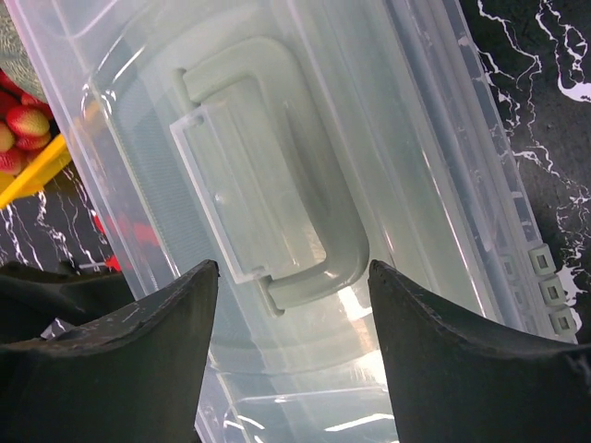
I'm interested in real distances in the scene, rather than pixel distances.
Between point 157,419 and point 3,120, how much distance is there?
18.65 inches

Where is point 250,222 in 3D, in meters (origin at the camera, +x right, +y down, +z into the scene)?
(-0.023, -0.001, 0.169)

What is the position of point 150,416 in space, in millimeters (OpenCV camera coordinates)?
(-34, 43, 80)

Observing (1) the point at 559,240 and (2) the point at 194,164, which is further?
(1) the point at 559,240

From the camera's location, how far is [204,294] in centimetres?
12.7

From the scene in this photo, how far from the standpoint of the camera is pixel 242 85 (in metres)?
0.153

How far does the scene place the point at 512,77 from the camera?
28.4 cm

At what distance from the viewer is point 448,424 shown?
7.5 cm

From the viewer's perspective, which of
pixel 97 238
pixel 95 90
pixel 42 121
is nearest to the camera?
pixel 95 90

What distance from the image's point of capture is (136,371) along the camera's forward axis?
73mm

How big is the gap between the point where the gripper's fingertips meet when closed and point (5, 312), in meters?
0.207

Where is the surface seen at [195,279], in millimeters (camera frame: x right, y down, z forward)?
(-34, 18, 120)

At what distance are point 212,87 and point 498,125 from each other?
0.805 ft

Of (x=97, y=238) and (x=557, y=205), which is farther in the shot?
(x=97, y=238)

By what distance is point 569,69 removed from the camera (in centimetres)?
26.8

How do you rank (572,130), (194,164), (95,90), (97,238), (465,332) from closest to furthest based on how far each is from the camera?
(465,332), (194,164), (95,90), (572,130), (97,238)

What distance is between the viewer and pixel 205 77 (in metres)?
0.159

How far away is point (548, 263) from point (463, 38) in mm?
201

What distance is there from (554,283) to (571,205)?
6.9 centimetres

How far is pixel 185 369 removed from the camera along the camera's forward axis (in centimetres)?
10.4

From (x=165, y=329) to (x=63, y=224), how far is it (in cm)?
59.5

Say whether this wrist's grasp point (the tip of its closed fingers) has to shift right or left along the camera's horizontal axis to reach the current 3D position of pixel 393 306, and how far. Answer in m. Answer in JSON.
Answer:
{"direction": "right", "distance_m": 0.031}

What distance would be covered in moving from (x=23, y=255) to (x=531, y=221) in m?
0.775

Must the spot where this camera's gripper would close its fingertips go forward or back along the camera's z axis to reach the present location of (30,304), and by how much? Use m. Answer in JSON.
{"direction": "forward", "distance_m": 0.095}

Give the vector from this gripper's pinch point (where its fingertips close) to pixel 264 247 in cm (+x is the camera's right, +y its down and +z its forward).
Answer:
(-1.4, -0.9, 2.0)

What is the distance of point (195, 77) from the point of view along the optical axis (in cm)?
16.2

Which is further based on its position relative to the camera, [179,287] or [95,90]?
[95,90]
